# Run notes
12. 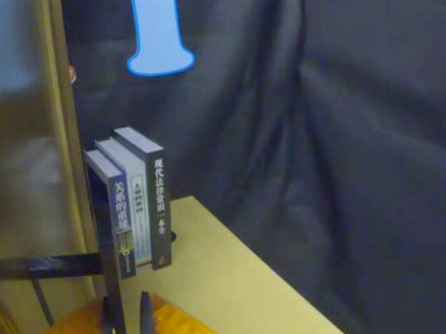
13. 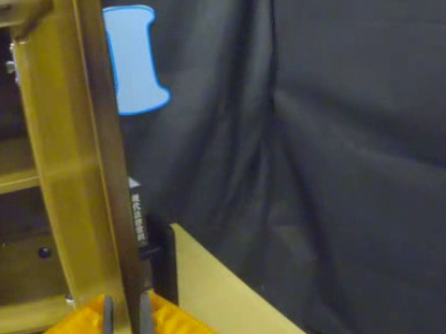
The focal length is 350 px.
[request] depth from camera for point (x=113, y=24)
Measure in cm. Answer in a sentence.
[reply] I'd say 77.7 cm.
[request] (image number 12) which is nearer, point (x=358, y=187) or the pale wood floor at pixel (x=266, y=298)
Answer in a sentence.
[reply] I'd say the pale wood floor at pixel (x=266, y=298).
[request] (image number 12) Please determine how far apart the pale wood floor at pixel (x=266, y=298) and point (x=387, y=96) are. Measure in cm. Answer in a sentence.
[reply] I'd say 61.9 cm.
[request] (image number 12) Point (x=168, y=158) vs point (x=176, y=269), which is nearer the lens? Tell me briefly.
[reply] Point (x=176, y=269), I think.
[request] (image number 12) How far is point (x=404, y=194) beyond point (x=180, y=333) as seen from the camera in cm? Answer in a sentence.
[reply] That's about 72.0 cm.
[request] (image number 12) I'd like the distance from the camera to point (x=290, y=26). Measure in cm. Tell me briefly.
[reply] Roughly 94.0 cm from the viewpoint.
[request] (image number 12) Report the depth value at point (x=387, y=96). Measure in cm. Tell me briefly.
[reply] 81.0 cm from the camera.
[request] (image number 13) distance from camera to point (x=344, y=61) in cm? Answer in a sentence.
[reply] Its depth is about 85.9 cm.
